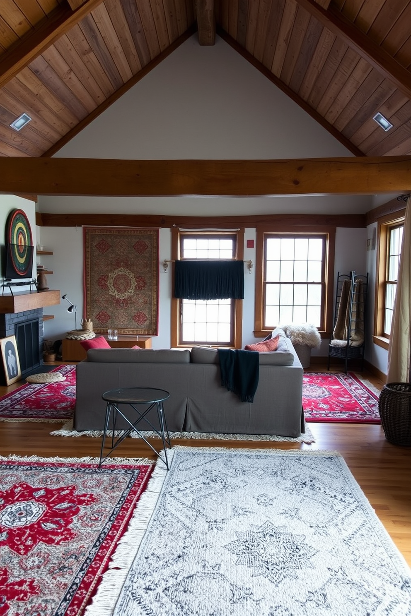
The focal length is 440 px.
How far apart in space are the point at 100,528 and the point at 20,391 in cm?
329

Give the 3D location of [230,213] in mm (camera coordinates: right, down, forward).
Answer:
(419, -1558, 7281)

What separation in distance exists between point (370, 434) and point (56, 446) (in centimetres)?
285

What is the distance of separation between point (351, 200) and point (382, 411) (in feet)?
13.6

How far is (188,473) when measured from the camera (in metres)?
3.25

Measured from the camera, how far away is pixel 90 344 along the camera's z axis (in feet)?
15.1

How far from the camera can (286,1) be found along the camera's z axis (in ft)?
15.5

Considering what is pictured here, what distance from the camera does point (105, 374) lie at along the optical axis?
159 inches

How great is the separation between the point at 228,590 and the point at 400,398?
2.50m

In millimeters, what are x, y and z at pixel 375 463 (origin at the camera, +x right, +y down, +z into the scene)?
(1362, 1239, 3533)

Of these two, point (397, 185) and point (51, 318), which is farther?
point (51, 318)

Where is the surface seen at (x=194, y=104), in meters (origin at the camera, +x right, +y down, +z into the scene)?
(-0.16, -3.05, 6.63)

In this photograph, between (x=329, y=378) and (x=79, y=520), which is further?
(x=329, y=378)

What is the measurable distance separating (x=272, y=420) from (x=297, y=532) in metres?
1.51

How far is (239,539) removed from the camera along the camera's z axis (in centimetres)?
247

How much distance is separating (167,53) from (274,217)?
9.48 ft

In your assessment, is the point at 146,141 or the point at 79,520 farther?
the point at 146,141

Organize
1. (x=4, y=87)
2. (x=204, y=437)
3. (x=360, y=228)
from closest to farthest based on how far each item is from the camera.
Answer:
1. (x=204, y=437)
2. (x=4, y=87)
3. (x=360, y=228)

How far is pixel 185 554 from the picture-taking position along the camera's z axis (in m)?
2.34

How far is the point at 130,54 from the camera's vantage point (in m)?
5.93

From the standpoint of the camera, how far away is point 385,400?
3.97m

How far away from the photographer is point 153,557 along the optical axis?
2.31 m

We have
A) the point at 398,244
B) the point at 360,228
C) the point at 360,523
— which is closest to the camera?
the point at 360,523
